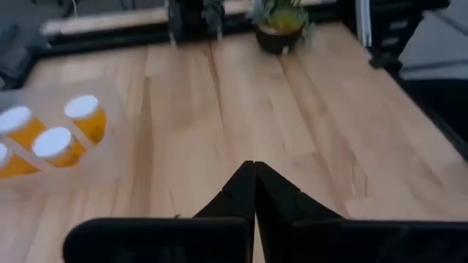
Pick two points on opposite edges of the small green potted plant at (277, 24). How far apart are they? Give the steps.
Physical size ~ 11.0 cm
Edge pixels: (255, 31), (308, 16)
Size in pixels = sqrt((308 - 255)**2 + (31 - 16)**2) = 55 px
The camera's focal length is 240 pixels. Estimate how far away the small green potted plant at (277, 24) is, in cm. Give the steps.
Distance = focal length * physical size / size in pixels = 240 * 11.0 / 55 = 48.0 cm
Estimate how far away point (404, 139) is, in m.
0.362
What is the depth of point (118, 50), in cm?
54.0
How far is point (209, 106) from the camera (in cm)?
41.9
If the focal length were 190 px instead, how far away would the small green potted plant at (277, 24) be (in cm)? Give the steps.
Distance = focal length * physical size / size in pixels = 190 * 11.0 / 55 = 38.0 cm
